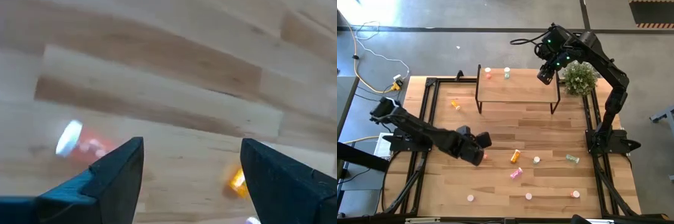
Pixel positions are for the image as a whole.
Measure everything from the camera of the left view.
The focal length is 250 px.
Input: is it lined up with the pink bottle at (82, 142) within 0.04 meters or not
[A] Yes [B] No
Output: B
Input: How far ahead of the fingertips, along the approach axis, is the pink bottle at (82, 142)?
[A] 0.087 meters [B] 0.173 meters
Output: A
